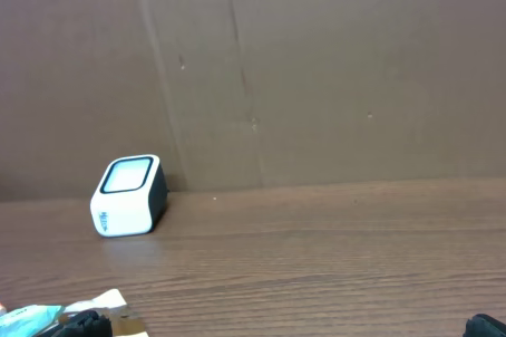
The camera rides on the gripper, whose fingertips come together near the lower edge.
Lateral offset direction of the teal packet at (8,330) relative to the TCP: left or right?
left
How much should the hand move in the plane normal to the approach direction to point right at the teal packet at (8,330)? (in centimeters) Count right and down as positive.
[-24.9, 16.2]
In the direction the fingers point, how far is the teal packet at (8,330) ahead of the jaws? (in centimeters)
16.2
